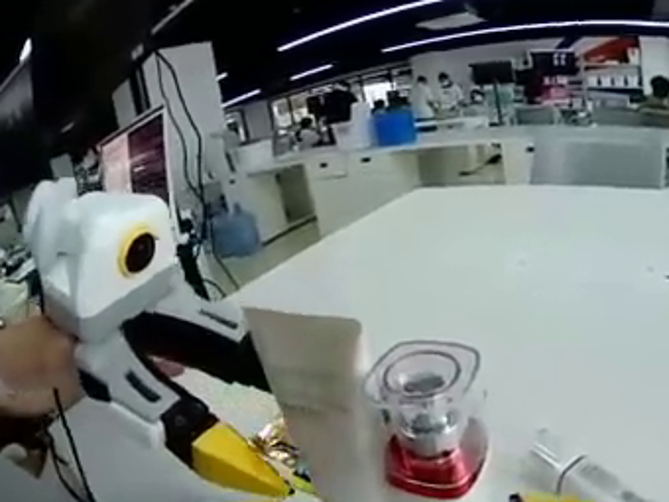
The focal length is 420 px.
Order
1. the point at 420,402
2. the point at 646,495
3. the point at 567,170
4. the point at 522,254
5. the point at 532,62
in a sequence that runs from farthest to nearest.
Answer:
the point at 532,62, the point at 567,170, the point at 522,254, the point at 646,495, the point at 420,402

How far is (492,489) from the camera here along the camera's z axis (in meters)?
0.241

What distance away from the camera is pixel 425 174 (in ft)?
10.117

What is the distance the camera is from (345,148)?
3141 millimetres

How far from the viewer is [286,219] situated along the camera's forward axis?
4148 mm

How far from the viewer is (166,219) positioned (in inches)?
8.58

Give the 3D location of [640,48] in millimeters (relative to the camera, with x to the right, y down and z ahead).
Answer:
(3683, -2849, 3789)

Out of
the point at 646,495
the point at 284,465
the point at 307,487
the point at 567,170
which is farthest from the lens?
the point at 567,170

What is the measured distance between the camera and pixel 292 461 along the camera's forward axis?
32.0cm

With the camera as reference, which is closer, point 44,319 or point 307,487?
point 44,319

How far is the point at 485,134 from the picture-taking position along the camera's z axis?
2.726 metres

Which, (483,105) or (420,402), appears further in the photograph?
(483,105)

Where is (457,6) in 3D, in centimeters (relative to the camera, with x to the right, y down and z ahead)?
(142.6, -327.3, 459.6)

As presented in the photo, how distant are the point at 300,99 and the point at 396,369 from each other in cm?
612.1

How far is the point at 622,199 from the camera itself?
2.629 feet

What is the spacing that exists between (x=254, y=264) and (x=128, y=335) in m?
3.323

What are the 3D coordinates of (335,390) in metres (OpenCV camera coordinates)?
(0.000, 0.053, 0.152)

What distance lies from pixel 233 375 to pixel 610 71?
5889 millimetres

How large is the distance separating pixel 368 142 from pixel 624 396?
291.6 centimetres

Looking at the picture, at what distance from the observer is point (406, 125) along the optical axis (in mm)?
2923

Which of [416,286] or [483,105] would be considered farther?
[483,105]

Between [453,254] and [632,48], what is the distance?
5.524 m

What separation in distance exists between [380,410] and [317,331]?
3.7 cm
